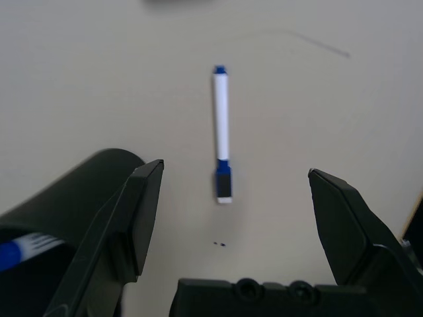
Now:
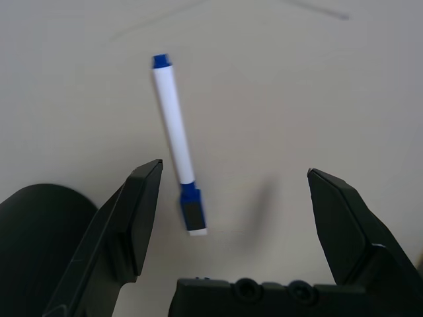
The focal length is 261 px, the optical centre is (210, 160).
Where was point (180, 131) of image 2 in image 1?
[224, 120]
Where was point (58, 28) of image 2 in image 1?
[156, 40]
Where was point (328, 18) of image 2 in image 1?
[337, 53]
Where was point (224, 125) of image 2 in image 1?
[256, 119]
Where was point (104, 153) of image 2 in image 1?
[167, 130]
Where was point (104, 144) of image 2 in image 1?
[169, 124]
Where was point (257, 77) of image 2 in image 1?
[284, 88]
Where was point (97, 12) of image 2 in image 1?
[183, 33]
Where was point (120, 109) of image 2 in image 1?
[185, 100]
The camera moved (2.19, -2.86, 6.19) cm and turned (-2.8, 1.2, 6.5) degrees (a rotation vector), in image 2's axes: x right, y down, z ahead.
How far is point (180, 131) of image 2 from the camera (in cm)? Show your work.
Match in image 1: (224, 120)
Lens distortion: small
With the camera's turn undone = (224, 120) rotated by (2.8, -1.2, -6.5) degrees = (213, 106)
Disparity in x = 213 - 180 = 33 px
Pixels from centre = 213 - 210 = 3 px
Depth = (focal length × move right - pixels from centre × move ahead) / disparity = (261 × 2.19 - 3 × 6.19) / 33 = (571.59 - 18.57) / 33 = 553.02 / 33 = 16.8 cm
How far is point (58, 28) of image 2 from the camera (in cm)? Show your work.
Match in image 1: (156, 40)
Lens distortion: small
With the camera's turn undone = (156, 40) rotated by (2.8, -1.2, -6.5) degrees = (135, 31)
Disparity in x = 135 - 58 = 77 px
Pixels from centre = 135 - 210 = -75 px
Depth = (focal length × move right - pixels from centre × move ahead) / disparity = (261 × 2.19 - (-75) × 6.19) / 77 = (571.59 - (-464.25)) / 77 = 1035.84 / 77 = 13.5 cm
